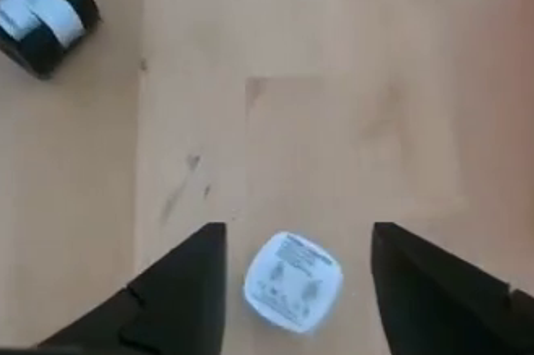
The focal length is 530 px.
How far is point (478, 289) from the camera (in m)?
0.072
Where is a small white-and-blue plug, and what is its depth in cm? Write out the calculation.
Position in the image: (292, 282)
Endpoints: (252, 263), (334, 303)
Size in pixels = sqrt((334 - 252)^2 + (303 - 263)^2) = 91 px
True size: about 3.0 cm
Distance = focal length * true size / size in pixels = 530 * 3.0 / 91 = 17.5 cm
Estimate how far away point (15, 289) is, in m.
0.202
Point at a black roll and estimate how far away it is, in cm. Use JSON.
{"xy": [36, 15], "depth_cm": 20.1}
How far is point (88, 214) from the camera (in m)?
0.212
